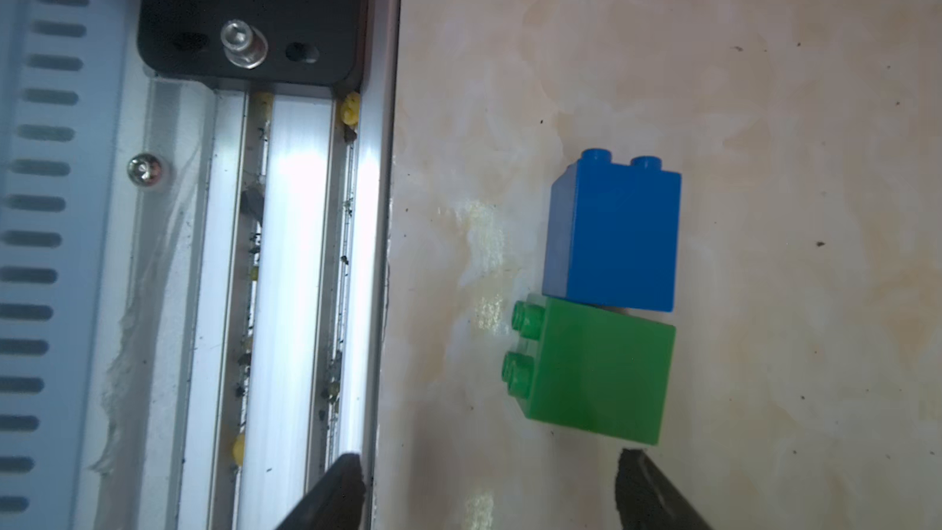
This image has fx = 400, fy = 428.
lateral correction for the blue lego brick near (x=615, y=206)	right
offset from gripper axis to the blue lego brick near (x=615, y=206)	right by 3.6 centimetres; up by 4.8 centimetres
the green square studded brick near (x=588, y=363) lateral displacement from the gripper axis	right by 2.8 centimetres
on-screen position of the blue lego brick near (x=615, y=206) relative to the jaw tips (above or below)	above
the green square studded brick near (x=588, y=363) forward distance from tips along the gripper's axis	2.4 centimetres
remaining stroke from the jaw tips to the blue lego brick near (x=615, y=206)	4.6 centimetres
